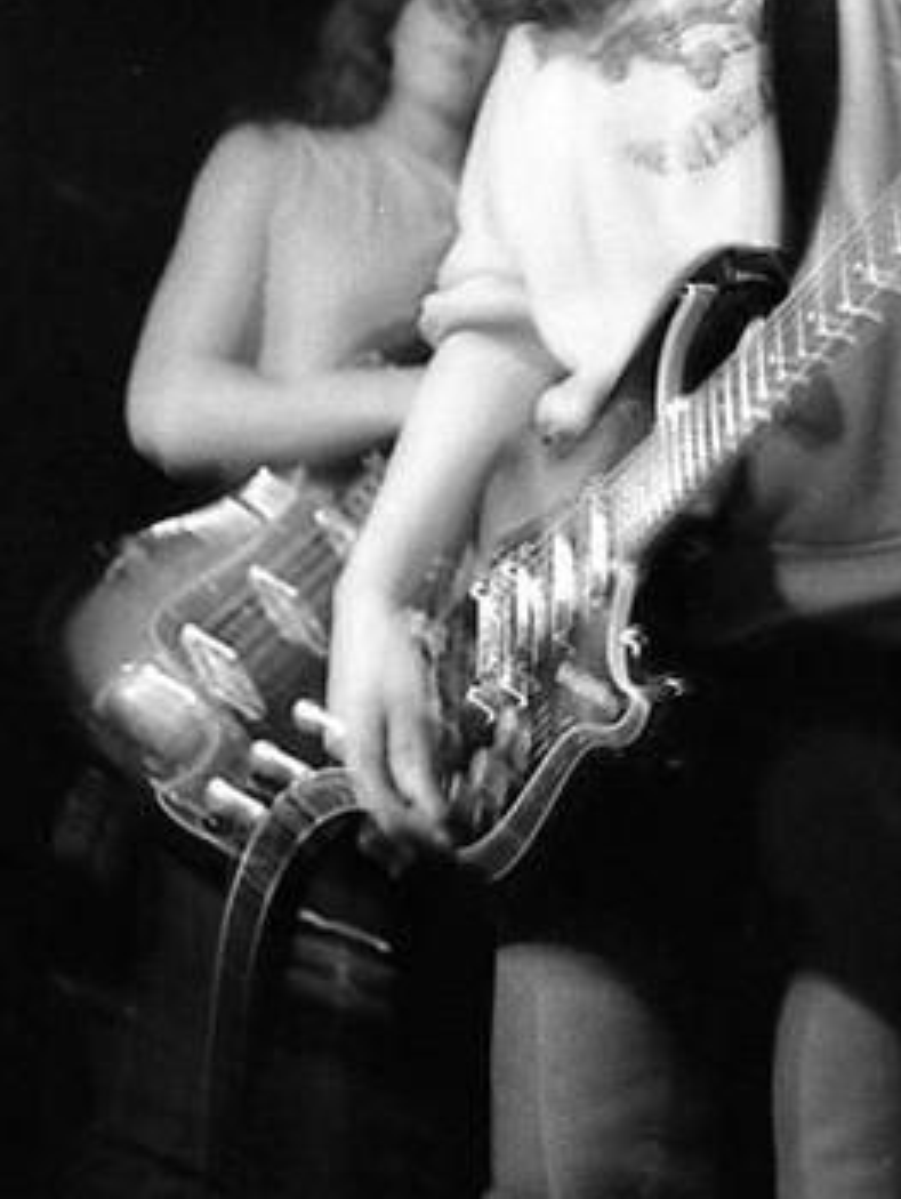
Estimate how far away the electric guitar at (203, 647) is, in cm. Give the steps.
Edges: (378, 455), (136, 787)
True span ≈ 34.0 cm
Span in the image = √((378 − 136)² + (787 − 455)²) = 411 px
Focal length ≈ 4750 px
Depth = focal length × true span / span in the image = 4750 × 34.0 / 411 = 392.9 cm
